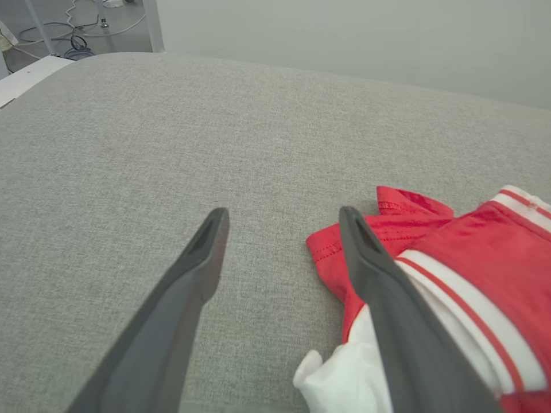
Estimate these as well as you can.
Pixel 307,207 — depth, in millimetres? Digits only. 213
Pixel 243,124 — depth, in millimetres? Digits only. 269
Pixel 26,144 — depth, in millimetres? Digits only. 237
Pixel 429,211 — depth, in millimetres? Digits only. 193
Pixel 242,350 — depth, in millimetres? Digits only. 155
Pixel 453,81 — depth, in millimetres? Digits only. 586
